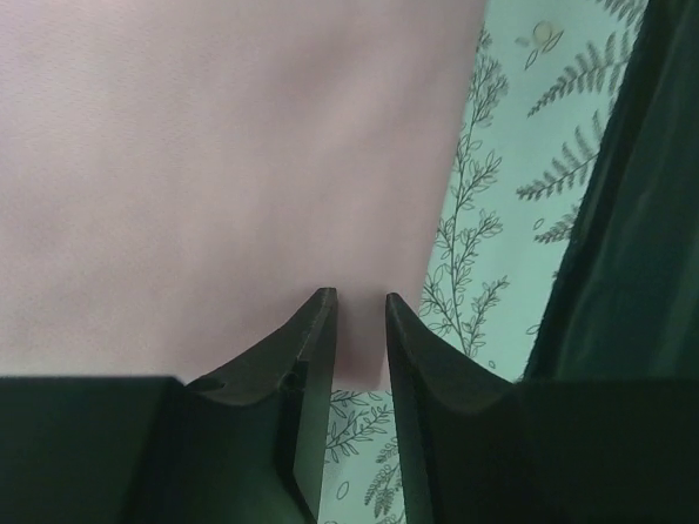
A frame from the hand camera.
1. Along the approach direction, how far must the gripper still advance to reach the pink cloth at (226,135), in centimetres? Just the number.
3.2
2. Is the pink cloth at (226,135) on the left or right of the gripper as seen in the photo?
left
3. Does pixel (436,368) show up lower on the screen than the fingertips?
yes
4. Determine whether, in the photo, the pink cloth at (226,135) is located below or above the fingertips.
above
